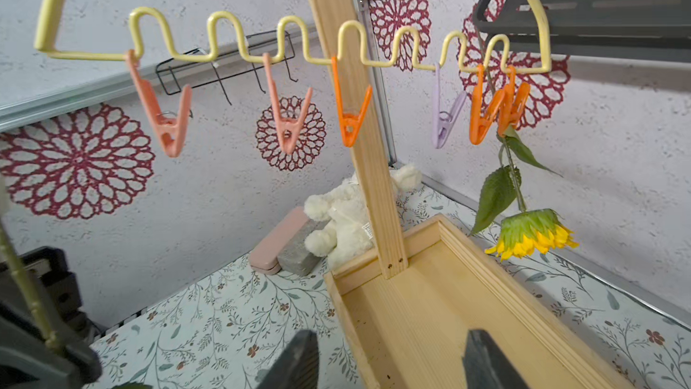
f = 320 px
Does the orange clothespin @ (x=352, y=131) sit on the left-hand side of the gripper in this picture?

yep

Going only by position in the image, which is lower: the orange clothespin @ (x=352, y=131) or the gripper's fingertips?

the gripper's fingertips

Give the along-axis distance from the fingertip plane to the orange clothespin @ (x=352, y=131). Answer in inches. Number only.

8.3

